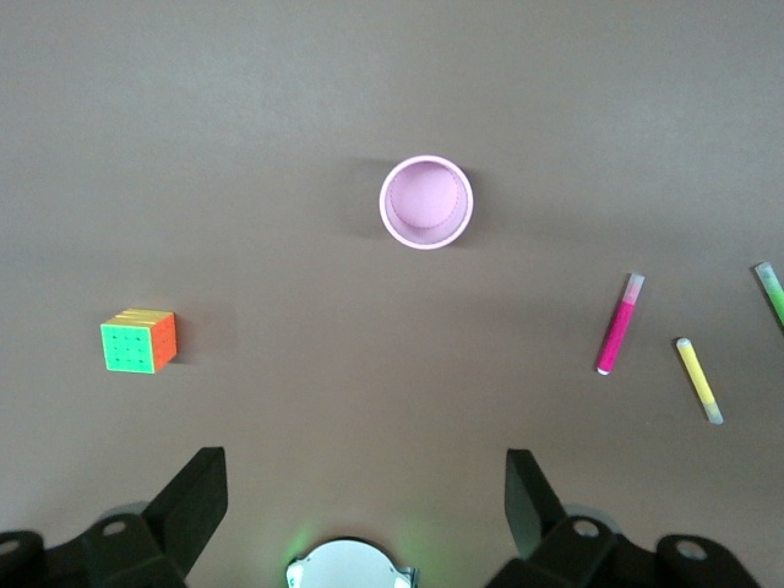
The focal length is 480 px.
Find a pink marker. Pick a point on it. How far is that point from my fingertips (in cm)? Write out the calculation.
Where the fingertips would meet: pixel (365, 478), depth ≈ 16.4 cm
Pink marker: pixel (621, 319), depth ≈ 57.9 cm
Forward = object depth - fingertip depth = 57.9 - 16.4 = 41.5 cm
Right of the fingertips ≈ 28.7 cm
Down from the fingertips ≈ -3.8 cm
Total distance = sqrt(forward^2 + right^2 + down^2) = sqrt(41.5^2 + 28.7^2 + (-3.8)^2) = 50.6 cm
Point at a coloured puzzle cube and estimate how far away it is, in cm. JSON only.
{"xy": [140, 337], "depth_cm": 55.5}
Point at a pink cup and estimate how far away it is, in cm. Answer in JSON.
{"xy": [425, 202], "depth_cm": 54.9}
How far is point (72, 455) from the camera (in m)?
0.678
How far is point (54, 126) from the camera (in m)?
0.542
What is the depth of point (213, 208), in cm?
56.5
